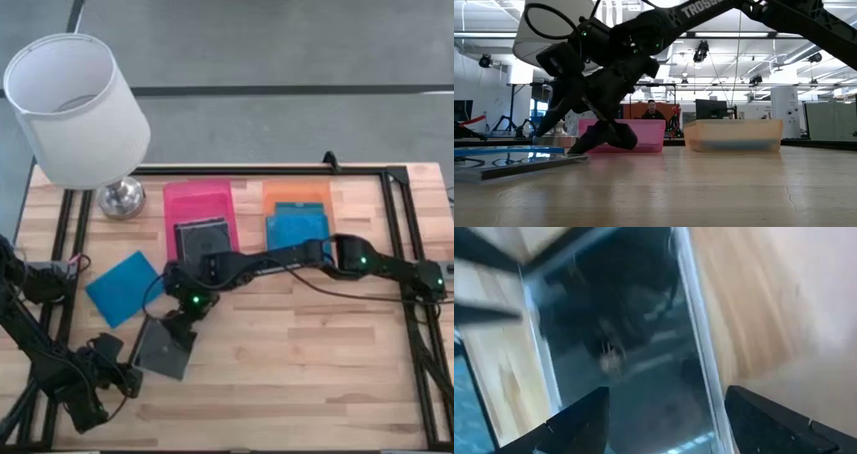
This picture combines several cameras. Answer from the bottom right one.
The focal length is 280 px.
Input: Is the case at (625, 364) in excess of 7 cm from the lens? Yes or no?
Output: Yes.
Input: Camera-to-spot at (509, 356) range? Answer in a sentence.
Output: The camera is 22.7 cm from the spot at (509, 356).
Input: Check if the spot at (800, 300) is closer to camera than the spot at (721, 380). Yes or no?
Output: Yes.
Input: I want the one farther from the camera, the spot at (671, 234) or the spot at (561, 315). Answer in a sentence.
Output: The spot at (561, 315) is more distant.
